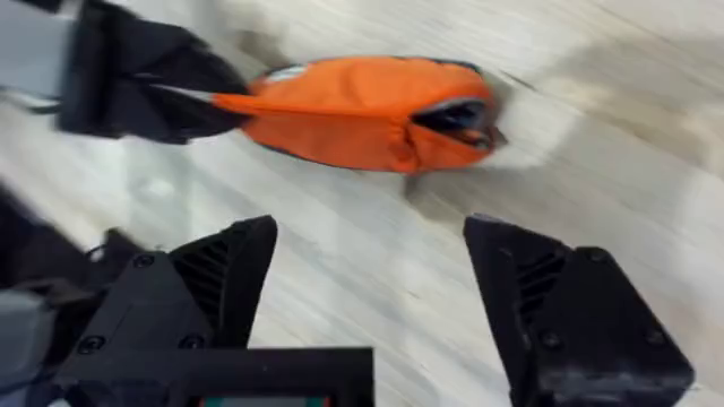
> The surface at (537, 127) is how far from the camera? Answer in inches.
Somewhere near 12.4 in.
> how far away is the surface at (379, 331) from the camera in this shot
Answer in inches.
Estimated at 16.5 in.
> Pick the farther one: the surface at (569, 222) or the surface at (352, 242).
The surface at (352, 242), I'd say.
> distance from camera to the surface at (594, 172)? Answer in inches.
Around 12.1 in.
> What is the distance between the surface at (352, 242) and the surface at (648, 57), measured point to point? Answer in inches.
About 11.0 in apart.
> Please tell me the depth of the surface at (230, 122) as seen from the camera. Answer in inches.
12.9 in or so.
